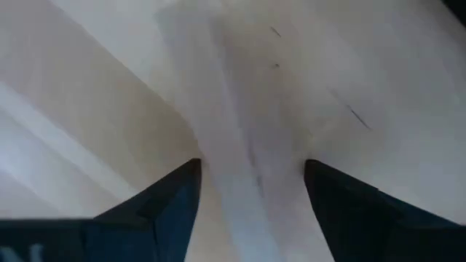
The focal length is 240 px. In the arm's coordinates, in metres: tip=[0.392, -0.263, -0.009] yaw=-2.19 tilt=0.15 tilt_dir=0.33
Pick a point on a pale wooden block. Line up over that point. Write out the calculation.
Pale wooden block: pixel (234, 124)
Where the gripper would land: (255, 171)
Gap right in the picture ≈ -0.009 m
Gap up in the picture ≈ 0.022 m
Picture right, in the arm's axes = (cos(yaw), sin(yaw)) = (cos(-2.19), sin(-2.19)) = (-0.580, -0.814)
Picture up, in the arm's axes = (-sin(yaw), cos(yaw)) = (0.814, -0.580)
Move = gap right * picture right + gap up * picture up = -0.009 * (-0.580, -0.814) + 0.022 * (0.814, -0.580) = (0.023, -0.005) m
Goal = tip + move = (0.392, -0.263) + (0.023, -0.005) = (0.415, -0.268) m
Distance to move = sqrt(0.023^2 + (-0.005)^2) = 0.024 m
Lined up to begin with (within 0.02 m)? 0.024 >= 0.02, so no
